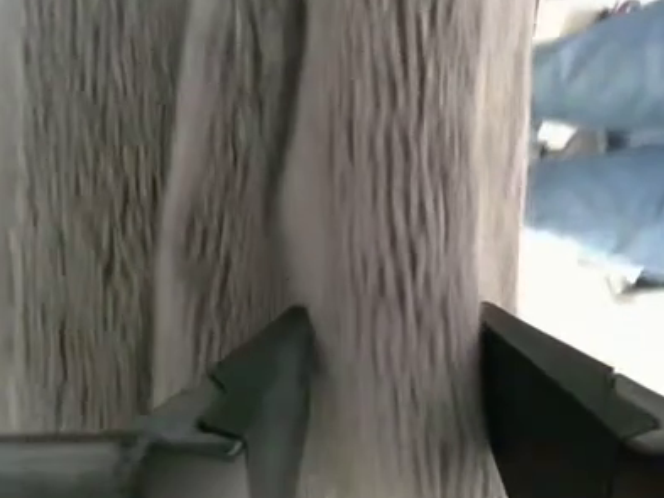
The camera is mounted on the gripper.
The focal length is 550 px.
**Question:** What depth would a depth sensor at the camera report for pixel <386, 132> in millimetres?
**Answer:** 93 millimeters

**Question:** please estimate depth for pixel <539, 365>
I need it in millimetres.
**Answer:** 77 millimeters

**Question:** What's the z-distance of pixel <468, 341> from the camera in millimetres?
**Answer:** 93 millimeters

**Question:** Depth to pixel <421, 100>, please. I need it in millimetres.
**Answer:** 91 millimeters

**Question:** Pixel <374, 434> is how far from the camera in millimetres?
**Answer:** 97 millimeters

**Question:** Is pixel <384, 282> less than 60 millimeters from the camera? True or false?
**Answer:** False

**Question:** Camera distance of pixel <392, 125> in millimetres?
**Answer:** 93 millimeters

